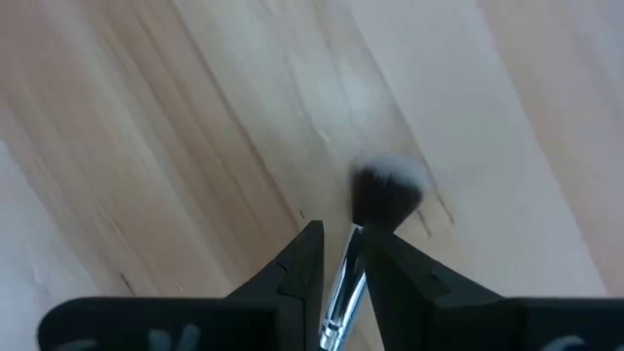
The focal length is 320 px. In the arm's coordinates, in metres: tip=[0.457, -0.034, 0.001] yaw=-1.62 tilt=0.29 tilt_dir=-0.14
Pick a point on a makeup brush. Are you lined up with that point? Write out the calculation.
Makeup brush: pixel (374, 210)
Where the gripper would land: (340, 224)
Offset right in the picture ≈ 0.013 m
Offset up in the picture ≈ 0.006 m
Picture right, in the arm's axes = (cos(yaw), sin(yaw)) = (cos(-1.62), sin(-1.62)) = (-0.049, -0.999)
Picture up, in the arm's axes = (-sin(yaw), cos(yaw)) = (0.999, -0.049)
Move = offset right × picture right + offset up × picture up = 0.013 × (-0.049, -0.999) + 0.006 × (0.999, -0.049) = (0.005, -0.013) m
New position = tip + move = (0.457, -0.034) + (0.005, -0.013) = (0.462, -0.047) m
Distance to move = √(0.005² + (-0.013)²) = 0.014 m
Lined up (within 0.02 m)? 0.014 < 0.02, so yes
